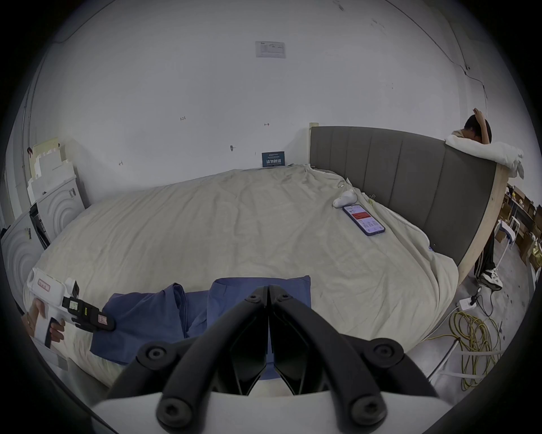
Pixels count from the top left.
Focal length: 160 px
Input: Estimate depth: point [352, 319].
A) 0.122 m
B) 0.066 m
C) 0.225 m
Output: C
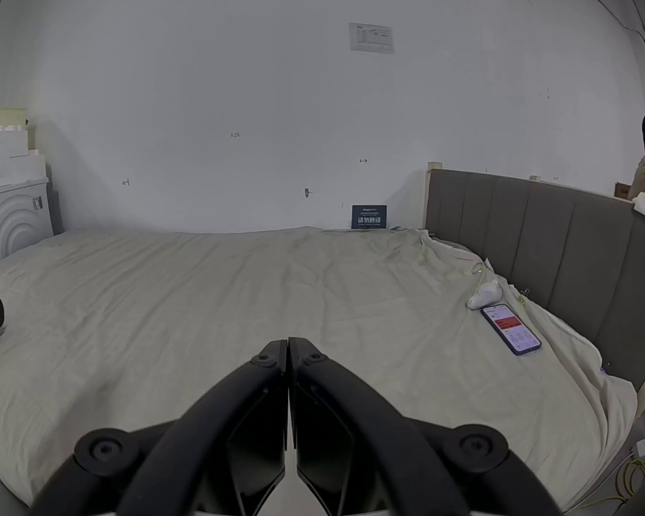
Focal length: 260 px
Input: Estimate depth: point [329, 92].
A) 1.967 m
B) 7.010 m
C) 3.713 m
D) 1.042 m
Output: D
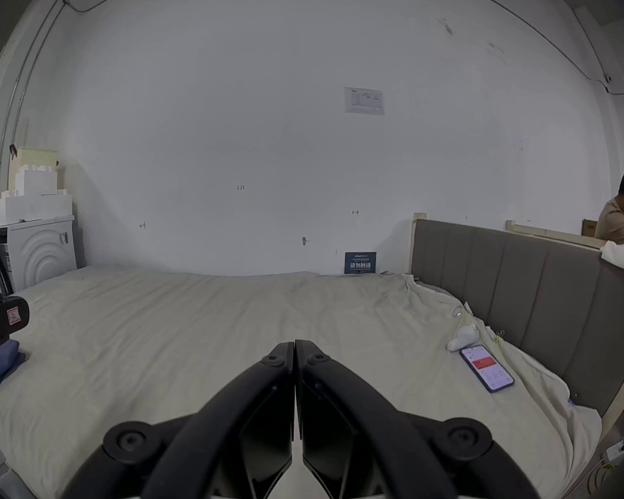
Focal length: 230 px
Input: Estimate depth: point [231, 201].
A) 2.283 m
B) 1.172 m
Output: B
